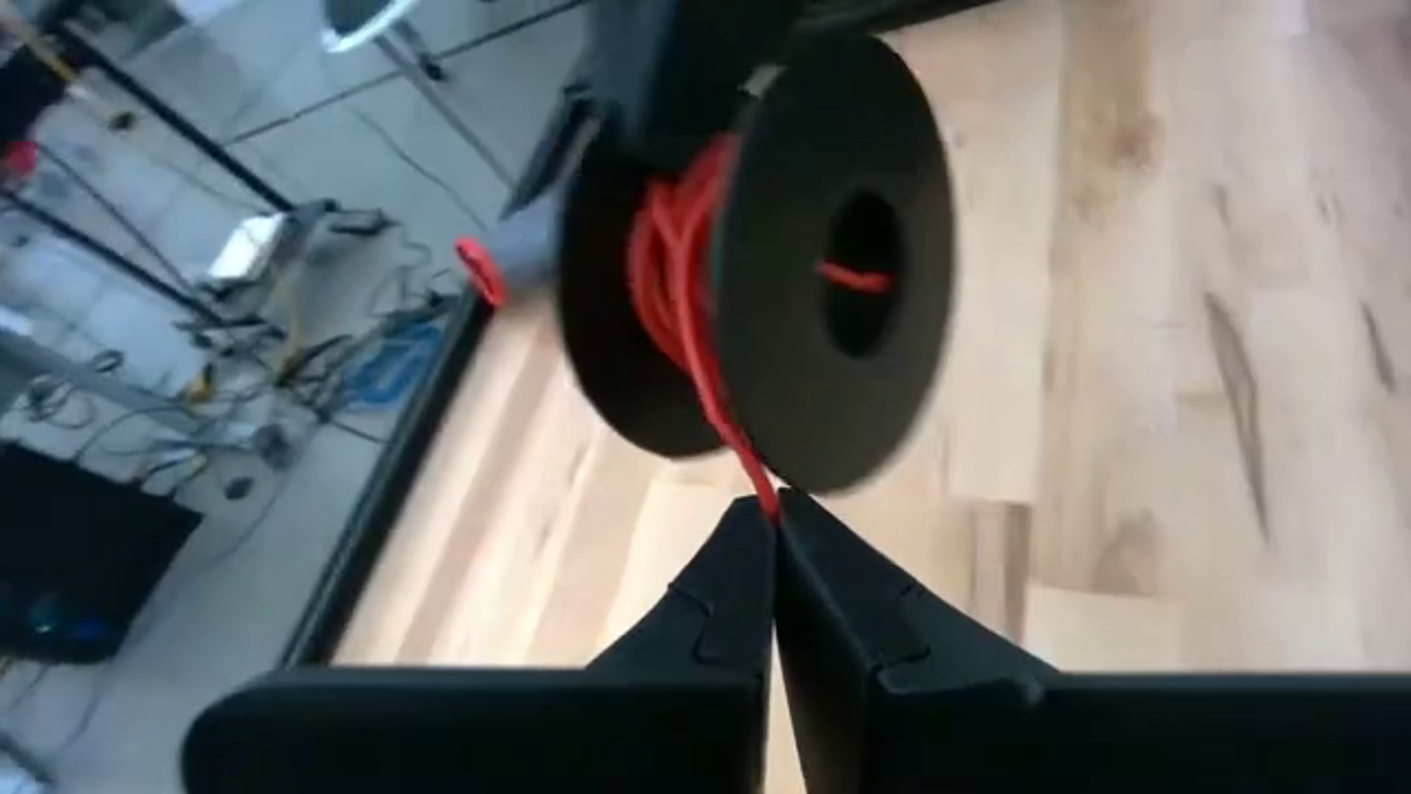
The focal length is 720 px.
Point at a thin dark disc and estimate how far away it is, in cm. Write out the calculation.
Pixel: (640, 393)
Endpoints: (579, 164), (658, 453)
Size in the image = sqrt((658 - 579)^2 + (453 - 164)^2) = 300 px
Physical size: about 4.8 cm
Depth = focal length * physical size / size in the image = 720 * 4.8 / 300 = 11.5 cm
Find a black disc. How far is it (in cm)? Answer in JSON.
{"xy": [841, 179], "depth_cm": 10.2}
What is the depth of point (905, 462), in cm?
30.3
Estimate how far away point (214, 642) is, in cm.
182.5
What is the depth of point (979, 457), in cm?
28.8
